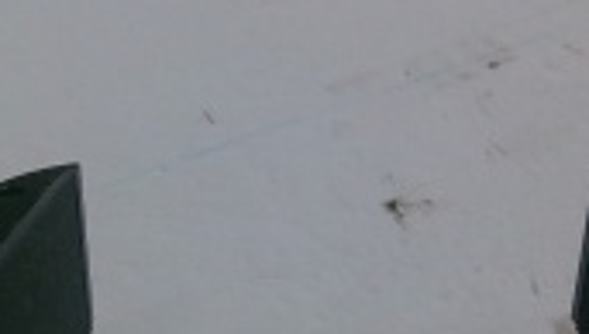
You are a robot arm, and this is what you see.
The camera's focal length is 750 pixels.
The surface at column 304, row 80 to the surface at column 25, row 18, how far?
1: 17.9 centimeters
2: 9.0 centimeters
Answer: 2
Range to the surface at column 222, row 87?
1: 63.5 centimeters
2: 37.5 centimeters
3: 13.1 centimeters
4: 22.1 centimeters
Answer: 4
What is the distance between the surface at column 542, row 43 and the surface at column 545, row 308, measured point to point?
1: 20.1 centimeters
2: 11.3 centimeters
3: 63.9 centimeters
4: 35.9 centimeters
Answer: 2
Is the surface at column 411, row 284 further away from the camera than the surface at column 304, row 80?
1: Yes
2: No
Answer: 2
